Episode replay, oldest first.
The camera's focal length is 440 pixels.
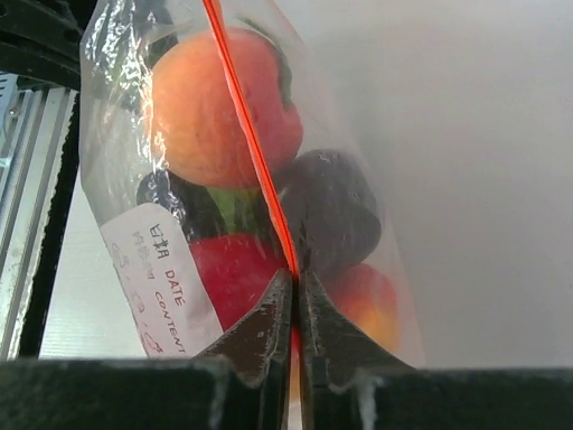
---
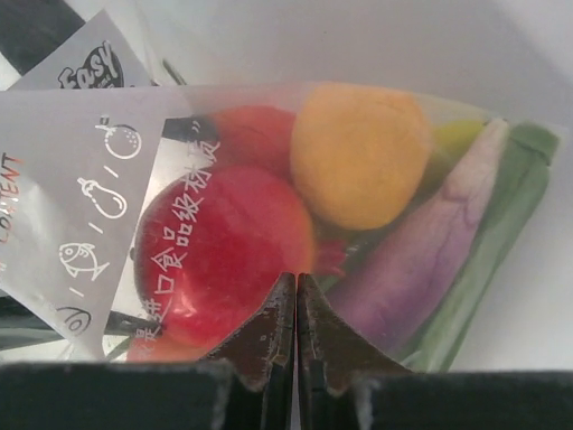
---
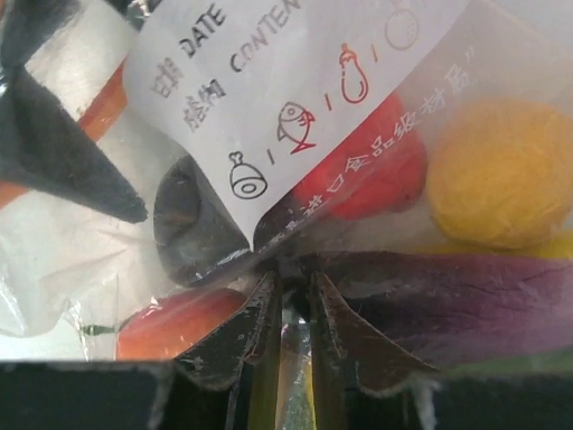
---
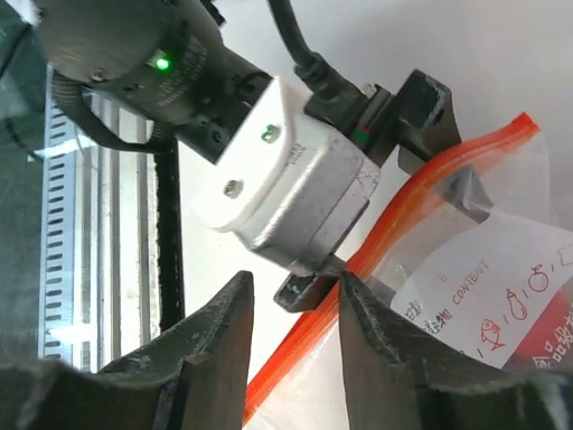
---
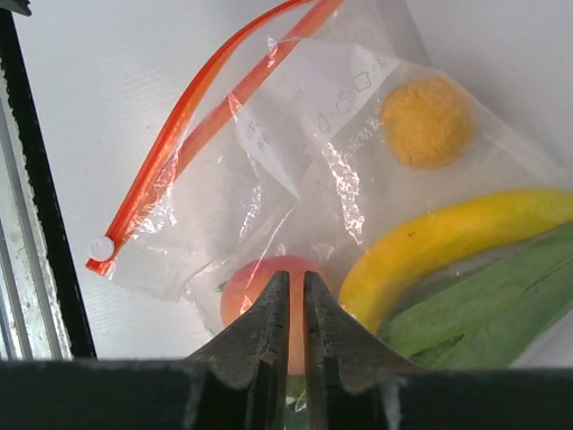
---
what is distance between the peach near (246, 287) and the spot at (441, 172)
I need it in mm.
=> approximately 151 millimetres
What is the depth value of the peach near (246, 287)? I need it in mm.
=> approximately 264 millimetres
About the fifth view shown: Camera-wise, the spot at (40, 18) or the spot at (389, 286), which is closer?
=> the spot at (389, 286)
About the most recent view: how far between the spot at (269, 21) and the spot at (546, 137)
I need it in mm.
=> approximately 192 millimetres
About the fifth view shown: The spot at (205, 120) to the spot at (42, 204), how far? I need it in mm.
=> approximately 216 millimetres
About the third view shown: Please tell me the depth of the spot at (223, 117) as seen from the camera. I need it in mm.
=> approximately 120 millimetres
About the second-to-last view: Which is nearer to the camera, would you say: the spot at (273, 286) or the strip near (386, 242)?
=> the strip near (386, 242)
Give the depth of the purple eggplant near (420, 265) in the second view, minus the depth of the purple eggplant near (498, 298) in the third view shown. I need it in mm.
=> 34 millimetres
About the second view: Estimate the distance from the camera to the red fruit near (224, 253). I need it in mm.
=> approximately 171 millimetres
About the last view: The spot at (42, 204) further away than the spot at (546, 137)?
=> yep
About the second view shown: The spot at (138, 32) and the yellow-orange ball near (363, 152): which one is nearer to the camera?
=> the yellow-orange ball near (363, 152)
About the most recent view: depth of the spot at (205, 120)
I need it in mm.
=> approximately 254 millimetres
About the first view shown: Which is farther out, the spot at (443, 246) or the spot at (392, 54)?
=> the spot at (392, 54)
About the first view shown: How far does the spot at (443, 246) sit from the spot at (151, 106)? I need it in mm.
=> approximately 254 millimetres
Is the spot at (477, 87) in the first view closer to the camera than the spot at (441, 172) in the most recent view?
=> nope
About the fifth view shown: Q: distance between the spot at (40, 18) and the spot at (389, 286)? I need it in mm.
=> approximately 382 millimetres
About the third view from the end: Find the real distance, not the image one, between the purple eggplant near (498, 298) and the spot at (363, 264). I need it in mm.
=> approximately 51 millimetres
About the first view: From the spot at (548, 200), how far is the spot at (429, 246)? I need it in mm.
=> approximately 99 millimetres
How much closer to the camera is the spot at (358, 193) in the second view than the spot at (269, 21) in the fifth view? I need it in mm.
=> 67 millimetres
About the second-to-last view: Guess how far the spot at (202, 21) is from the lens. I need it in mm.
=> approximately 173 millimetres
